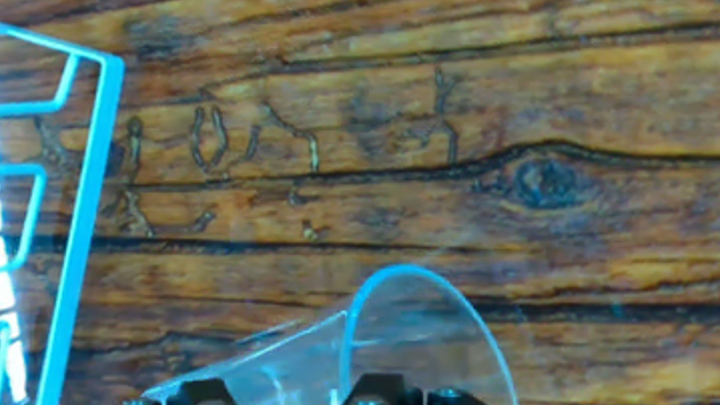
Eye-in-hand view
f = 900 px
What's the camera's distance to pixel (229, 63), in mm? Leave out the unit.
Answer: 374
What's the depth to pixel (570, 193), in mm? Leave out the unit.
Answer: 336
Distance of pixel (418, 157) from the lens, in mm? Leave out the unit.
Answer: 353
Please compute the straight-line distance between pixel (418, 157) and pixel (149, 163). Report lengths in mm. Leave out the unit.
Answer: 122
